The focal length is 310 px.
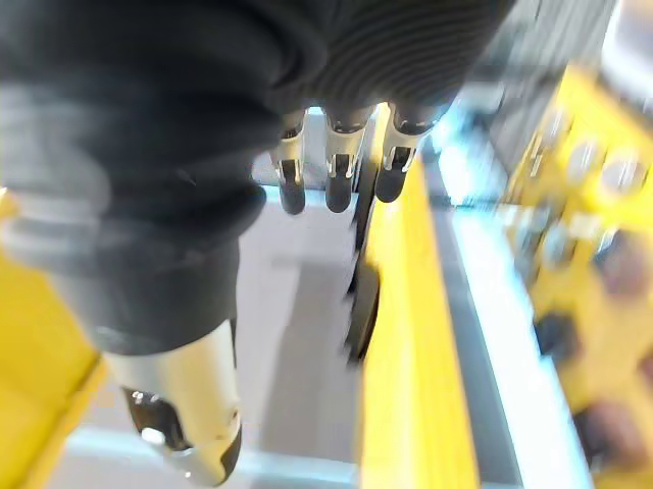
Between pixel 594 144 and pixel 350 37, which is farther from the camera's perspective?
pixel 594 144

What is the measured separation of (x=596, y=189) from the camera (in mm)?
606

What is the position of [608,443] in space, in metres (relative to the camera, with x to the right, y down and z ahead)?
(0.510, 0.327, 0.524)

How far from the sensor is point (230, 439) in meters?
0.104

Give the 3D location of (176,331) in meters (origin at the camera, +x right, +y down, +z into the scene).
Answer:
(-0.033, 0.018, 0.073)

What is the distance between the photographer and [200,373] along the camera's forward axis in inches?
3.30

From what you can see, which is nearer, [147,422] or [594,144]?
[147,422]

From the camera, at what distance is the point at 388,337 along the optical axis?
470mm

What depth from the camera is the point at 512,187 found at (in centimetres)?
90.3

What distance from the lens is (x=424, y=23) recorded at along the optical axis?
0.202 feet

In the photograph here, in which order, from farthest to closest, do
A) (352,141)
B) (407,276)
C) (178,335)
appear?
1. (407,276)
2. (352,141)
3. (178,335)

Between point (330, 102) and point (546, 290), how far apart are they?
844 mm

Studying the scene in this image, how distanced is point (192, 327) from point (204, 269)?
1.6 cm

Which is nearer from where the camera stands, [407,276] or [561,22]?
[407,276]

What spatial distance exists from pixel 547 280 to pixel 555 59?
2.856ft

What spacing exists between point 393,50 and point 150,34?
48 millimetres

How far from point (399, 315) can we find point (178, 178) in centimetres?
40.7

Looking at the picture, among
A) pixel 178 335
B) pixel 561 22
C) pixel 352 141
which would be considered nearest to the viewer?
pixel 178 335

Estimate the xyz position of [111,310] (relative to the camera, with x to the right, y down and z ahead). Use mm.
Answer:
(-43, 11, 64)

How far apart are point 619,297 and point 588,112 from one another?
454mm

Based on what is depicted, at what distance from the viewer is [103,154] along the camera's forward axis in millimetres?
48

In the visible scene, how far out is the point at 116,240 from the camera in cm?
5.5

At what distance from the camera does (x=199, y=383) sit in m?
0.085
